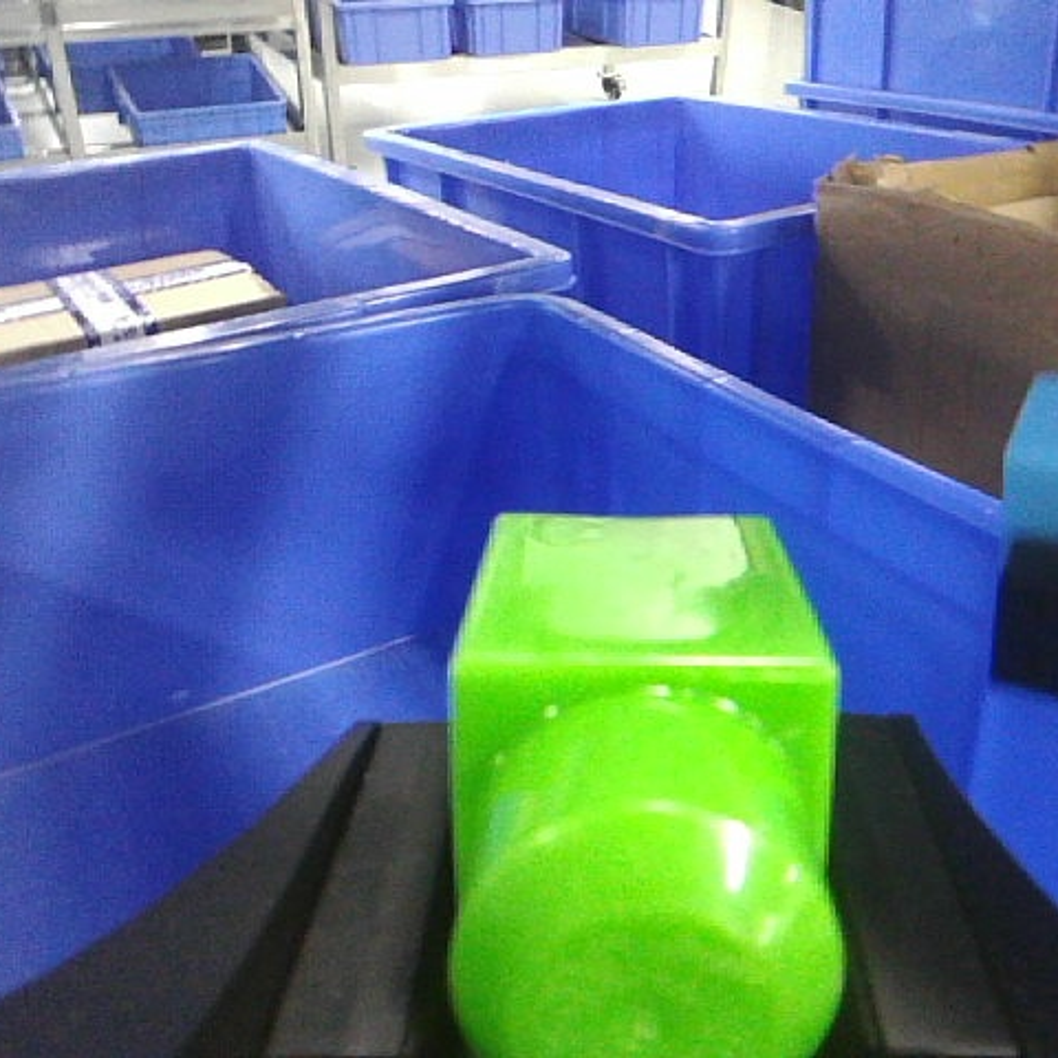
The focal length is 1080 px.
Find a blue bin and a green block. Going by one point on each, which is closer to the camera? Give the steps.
Blue bin: at (221, 505), depth ≈ 43.5 cm
Green block: at (644, 750), depth ≈ 8.3 cm
Compare the depths: 8.3 < 43.5
Closer to the camera: green block
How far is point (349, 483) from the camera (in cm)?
46.3
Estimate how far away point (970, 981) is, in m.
0.074
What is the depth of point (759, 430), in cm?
36.9
